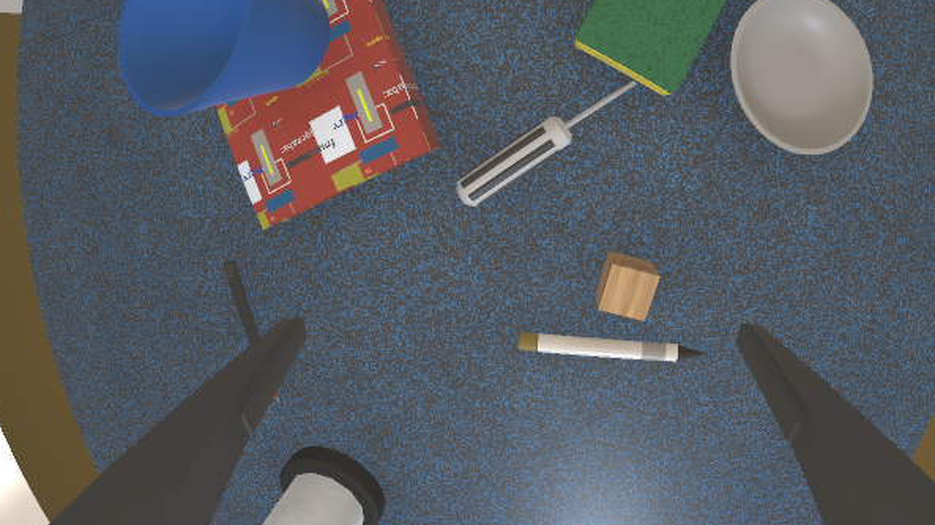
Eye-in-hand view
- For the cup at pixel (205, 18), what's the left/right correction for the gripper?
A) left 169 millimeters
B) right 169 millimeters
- A)
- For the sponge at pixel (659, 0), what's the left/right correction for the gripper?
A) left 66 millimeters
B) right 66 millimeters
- B)
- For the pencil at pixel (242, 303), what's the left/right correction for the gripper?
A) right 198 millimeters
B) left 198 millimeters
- B)
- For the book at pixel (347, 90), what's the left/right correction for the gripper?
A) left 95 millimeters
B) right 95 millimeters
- A)
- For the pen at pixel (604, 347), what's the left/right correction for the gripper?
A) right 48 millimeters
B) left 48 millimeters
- A)
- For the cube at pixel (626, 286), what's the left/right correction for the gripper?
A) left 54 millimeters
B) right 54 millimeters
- B)
